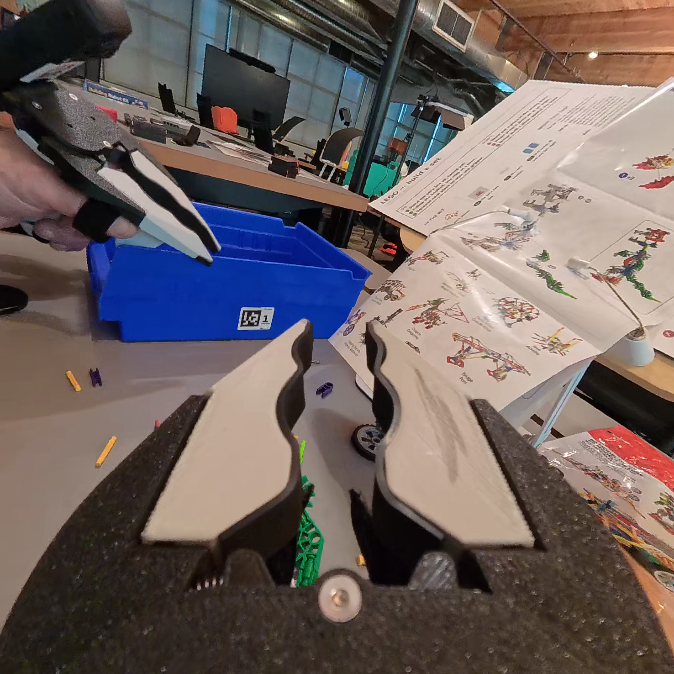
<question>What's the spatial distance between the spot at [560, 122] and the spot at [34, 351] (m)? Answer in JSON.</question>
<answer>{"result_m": 0.582}</answer>
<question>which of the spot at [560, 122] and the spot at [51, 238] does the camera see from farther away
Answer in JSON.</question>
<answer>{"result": "spot at [560, 122]"}</answer>
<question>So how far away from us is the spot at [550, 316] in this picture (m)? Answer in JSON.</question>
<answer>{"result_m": 0.271}</answer>
